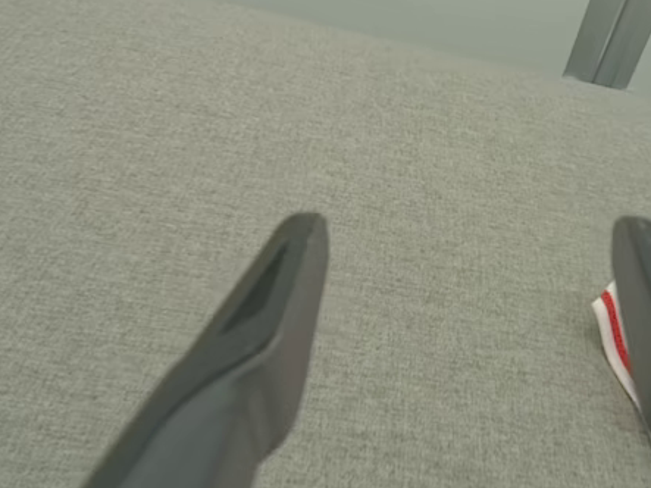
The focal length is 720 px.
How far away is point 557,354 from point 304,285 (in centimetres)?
17.9

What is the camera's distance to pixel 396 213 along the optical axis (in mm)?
296

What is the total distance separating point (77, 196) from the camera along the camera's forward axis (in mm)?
283

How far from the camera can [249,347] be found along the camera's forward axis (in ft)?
0.27

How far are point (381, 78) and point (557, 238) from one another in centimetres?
14.9

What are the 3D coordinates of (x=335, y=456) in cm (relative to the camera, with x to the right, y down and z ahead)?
(0.4, 6.1, 21.3)

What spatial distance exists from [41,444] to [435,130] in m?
0.22

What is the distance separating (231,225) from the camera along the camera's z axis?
0.28 m

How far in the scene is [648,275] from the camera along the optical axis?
0.280 ft

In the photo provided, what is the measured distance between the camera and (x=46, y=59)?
36.1cm

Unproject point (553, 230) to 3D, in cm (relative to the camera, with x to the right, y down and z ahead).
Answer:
(9.8, -0.6, 29.8)

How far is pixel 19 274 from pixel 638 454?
0.21 metres

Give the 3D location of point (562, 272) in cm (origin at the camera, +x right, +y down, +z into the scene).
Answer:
(9.5, 1.2, 27.8)

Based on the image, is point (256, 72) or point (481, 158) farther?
point (256, 72)

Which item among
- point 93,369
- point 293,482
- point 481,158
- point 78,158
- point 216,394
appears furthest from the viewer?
point 481,158

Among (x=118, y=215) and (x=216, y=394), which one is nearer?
(x=216, y=394)

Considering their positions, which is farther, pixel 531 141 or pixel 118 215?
pixel 531 141

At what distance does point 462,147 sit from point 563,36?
45.5 centimetres

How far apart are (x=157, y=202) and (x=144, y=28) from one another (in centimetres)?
16.0

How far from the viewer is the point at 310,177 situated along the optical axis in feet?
1.01

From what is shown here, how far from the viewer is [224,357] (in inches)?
3.17

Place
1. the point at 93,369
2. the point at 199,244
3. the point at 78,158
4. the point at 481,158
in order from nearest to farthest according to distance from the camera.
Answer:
the point at 93,369 → the point at 199,244 → the point at 78,158 → the point at 481,158

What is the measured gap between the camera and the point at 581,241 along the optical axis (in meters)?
0.29
